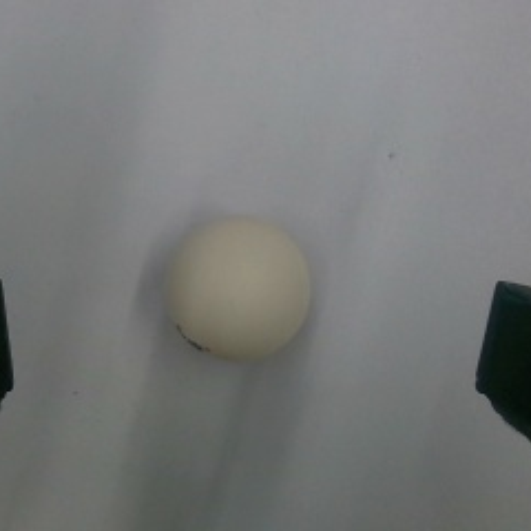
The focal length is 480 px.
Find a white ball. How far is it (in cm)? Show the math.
Pixel: (237, 275)
Edges: (238, 217), (238, 359)
Size in pixels = 359 - 217 = 142 px
Physical size ≈ 3.9 cm
Distance = focal length * physical size / size in pixels = 480 * 3.9 / 142 = 13.2 cm
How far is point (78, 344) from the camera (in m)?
0.167
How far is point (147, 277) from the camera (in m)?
0.164
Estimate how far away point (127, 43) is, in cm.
16.1
